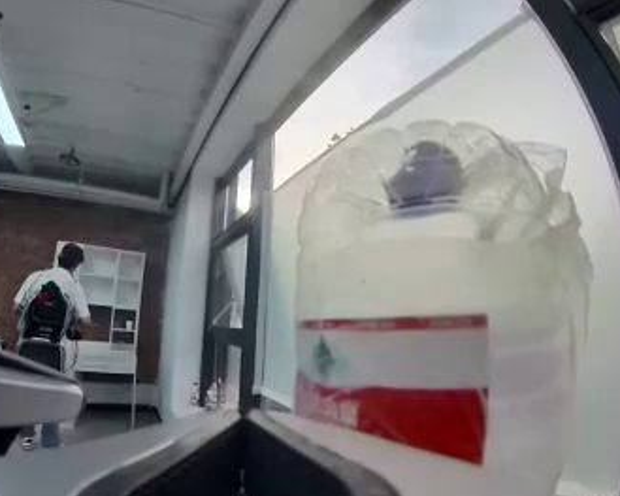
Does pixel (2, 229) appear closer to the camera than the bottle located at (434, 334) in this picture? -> no
